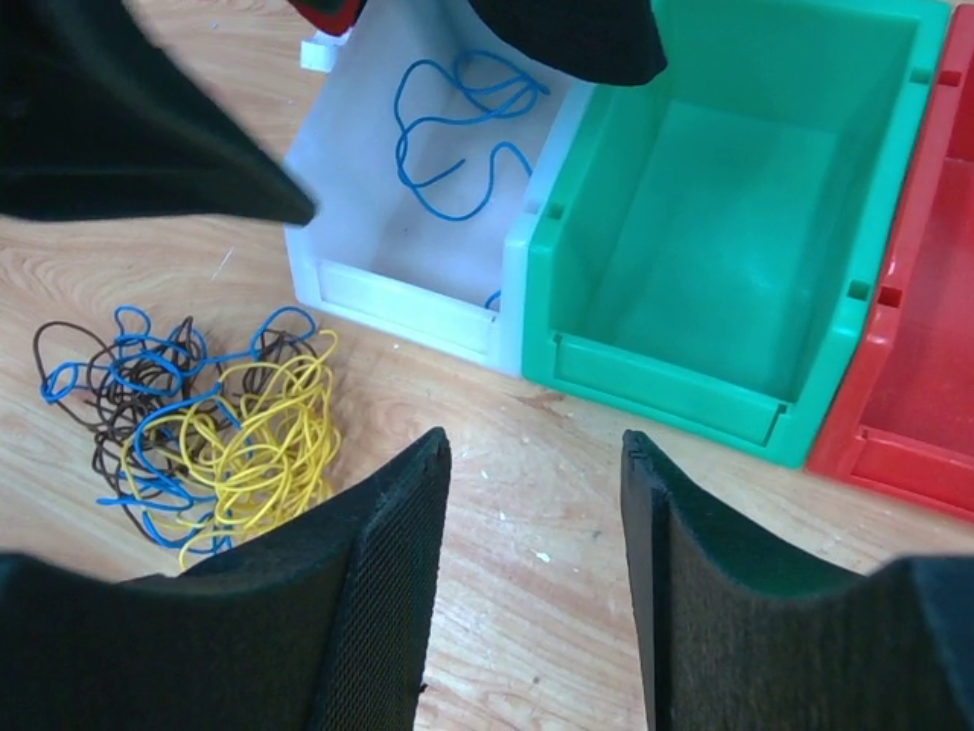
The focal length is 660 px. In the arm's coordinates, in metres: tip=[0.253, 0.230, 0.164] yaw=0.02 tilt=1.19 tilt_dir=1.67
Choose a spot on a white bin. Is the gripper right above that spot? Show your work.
White bin: at (387, 247)
Going straight down, the gripper lands at: (611, 512)
Error right in the picture ≈ -0.117 m
Error up in the picture ≈ 0.138 m
Picture right, in the arm's axes = (cos(yaw), sin(yaw)) = (cos(0.02), sin(0.02)) = (1.000, 0.020)
Picture up, in the arm's axes = (-sin(yaw), cos(yaw)) = (-0.020, 1.000)
Move = error right × picture right + error up × picture up = -0.117 × (1.000, 0.020) + 0.138 × (-0.020, 1.000) = (-0.120, 0.136) m
Goal = tip + move = (0.253, 0.230) + (-0.120, 0.136) = (0.133, 0.366) m
Distance to move = √((-0.120)² + 0.136²) = 0.181 m
Lined up (within 0.02 m)? 0.181 ≥ 0.02, so no
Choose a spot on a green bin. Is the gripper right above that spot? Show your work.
Green bin: at (709, 242)
Going straight down, the gripper lands at: (611, 512)
Error right in the picture ≈ 0.050 m
Error up in the picture ≈ 0.126 m
Picture right, in the arm's axes = (cos(yaw), sin(yaw)) = (cos(0.02), sin(0.02)) = (1.000, 0.020)
Picture up, in the arm's axes = (-sin(yaw), cos(yaw)) = (-0.020, 1.000)
Move = error right × picture right + error up × picture up = 0.050 × (1.000, 0.020) + 0.126 × (-0.020, 1.000) = (0.047, 0.127) m
Goal = tip + move = (0.253, 0.230) + (0.047, 0.127) = (0.300, 0.357) m
Distance to move = √(0.047² + 0.127²) = 0.135 m
Lined up (within 0.02 m)? 0.135 ≥ 0.02, so no
